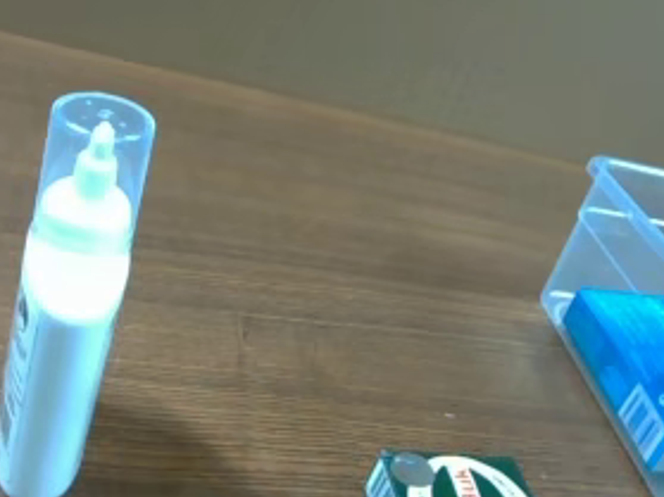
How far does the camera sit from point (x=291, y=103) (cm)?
61.7 centimeters

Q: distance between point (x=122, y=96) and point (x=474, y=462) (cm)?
35.8 centimeters

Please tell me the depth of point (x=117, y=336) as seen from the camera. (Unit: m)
0.351 meters

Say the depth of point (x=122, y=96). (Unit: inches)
21.2 inches

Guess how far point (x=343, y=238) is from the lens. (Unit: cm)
47.8 centimeters

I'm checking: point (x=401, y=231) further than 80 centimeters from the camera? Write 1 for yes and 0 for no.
0

